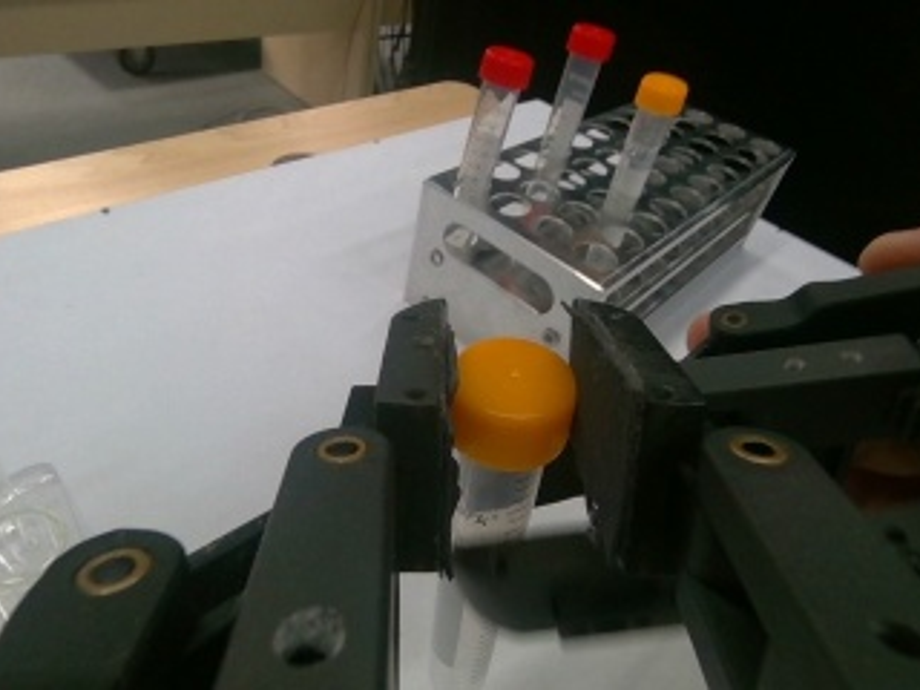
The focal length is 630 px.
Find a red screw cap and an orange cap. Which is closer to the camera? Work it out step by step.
Red screw cap: pixel (507, 64), depth ≈ 25.5 cm
Orange cap: pixel (516, 398), depth ≈ 8.6 cm
Compare the depths: 8.6 < 25.5
Closer to the camera: orange cap
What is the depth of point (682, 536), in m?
0.07
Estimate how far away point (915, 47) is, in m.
0.81
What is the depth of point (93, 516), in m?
0.22
